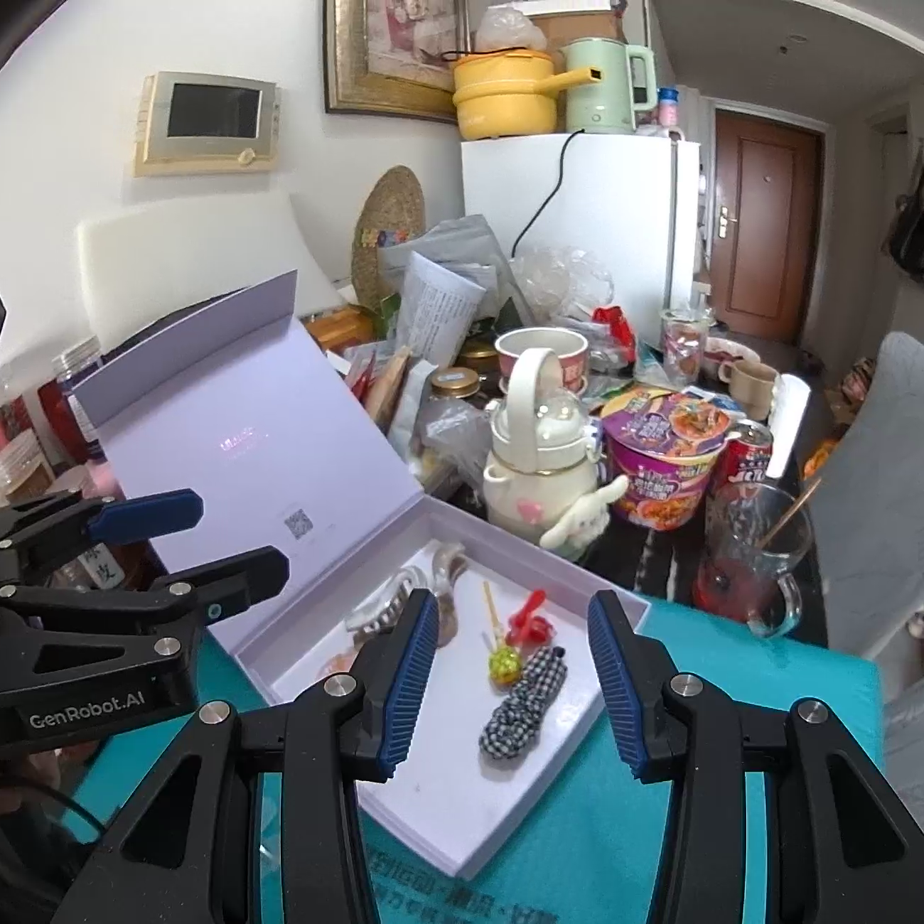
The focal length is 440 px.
What width must the gripper clear to close on the cream kettle-shaped bottle located at [544, 450]? I need it in mm. No need to be exact.
78

What's the range from the camera to the cream kettle-shaped bottle located at [544, 450]? I need it in mm. No need to be exact.
320

What's your best estimate of how long the cream kettle-shaped bottle located at [544, 450] is? I need it in mm. No need to be exact.
148

how far is it the cream kettle-shaped bottle located at [544, 450] to the black-and-white checked fabric scrunchie located at [516, 720]
I need it in mm. No need to be exact.
190

